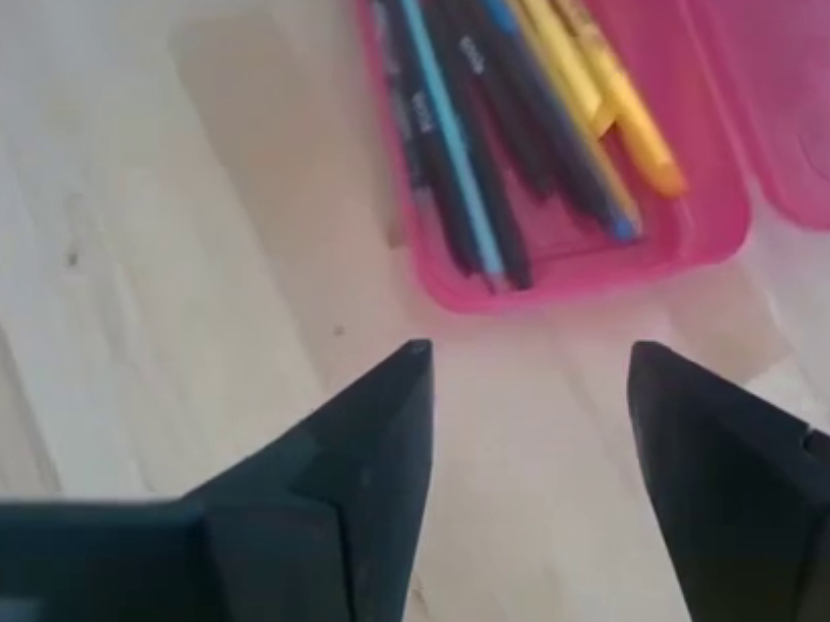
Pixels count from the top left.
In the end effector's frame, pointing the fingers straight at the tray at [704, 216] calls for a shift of 9.8 cm right and 2.6 cm down.
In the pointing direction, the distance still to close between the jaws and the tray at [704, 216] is 19.8 cm.
